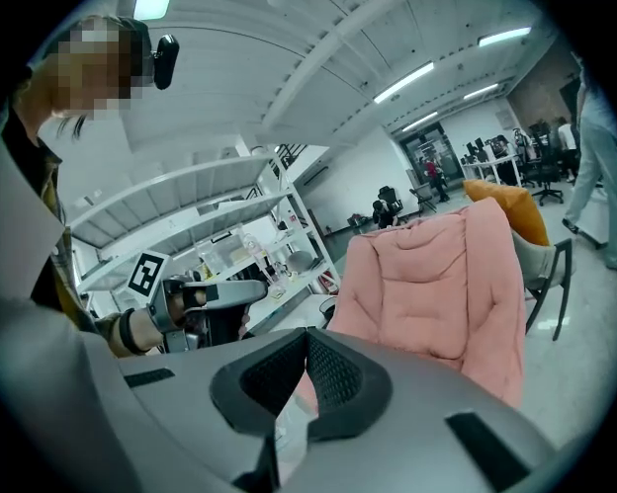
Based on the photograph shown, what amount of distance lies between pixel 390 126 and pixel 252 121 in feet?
14.092

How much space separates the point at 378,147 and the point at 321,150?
1714 millimetres

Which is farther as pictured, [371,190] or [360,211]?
[360,211]

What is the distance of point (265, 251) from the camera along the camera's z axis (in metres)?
1.121

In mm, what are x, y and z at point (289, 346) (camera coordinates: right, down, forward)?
(-12, 64, 84)

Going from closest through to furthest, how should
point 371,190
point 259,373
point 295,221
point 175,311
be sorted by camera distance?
1. point 259,373
2. point 175,311
3. point 295,221
4. point 371,190

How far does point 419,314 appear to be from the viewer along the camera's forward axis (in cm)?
45.9

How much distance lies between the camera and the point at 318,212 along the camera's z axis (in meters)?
5.768

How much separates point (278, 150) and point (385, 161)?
346.3cm

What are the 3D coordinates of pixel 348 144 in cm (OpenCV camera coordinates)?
(117.6, -301.4, 387.6)

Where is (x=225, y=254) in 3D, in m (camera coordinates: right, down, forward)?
(-0.657, 0.060, 1.100)

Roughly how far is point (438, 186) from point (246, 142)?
4.816m

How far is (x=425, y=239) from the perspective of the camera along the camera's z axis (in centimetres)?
45.2

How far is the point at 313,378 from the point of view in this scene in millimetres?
87

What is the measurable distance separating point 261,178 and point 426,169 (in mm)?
4882

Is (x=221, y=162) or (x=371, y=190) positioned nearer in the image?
(x=221, y=162)

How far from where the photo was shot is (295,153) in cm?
441.1

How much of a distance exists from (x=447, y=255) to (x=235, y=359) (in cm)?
60.5

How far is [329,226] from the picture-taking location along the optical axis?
5.674 m

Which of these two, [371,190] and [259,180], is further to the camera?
[371,190]

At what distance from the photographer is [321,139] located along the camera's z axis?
10.307 ft

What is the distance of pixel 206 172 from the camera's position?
40.76 inches

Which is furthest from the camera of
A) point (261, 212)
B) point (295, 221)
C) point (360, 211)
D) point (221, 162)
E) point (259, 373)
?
point (360, 211)
